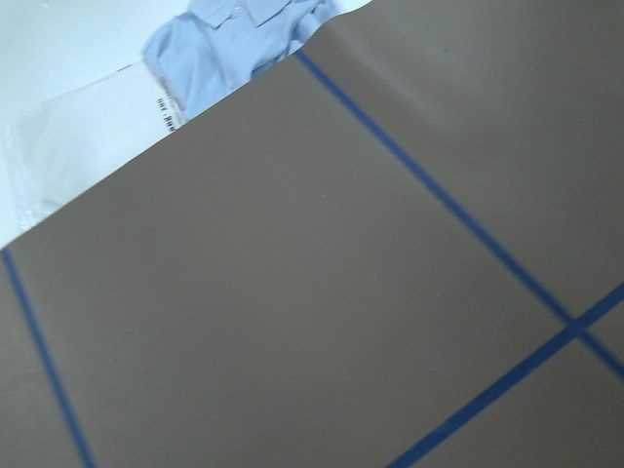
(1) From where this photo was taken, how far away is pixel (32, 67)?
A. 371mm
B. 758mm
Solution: B
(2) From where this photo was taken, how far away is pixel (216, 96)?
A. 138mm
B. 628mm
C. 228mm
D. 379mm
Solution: B
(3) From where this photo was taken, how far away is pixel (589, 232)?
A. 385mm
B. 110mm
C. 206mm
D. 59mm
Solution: A
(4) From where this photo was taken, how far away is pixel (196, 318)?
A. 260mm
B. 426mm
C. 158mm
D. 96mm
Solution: B
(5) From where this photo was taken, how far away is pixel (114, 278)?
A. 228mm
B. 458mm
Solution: B
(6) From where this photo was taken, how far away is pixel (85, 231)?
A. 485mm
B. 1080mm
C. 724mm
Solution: A
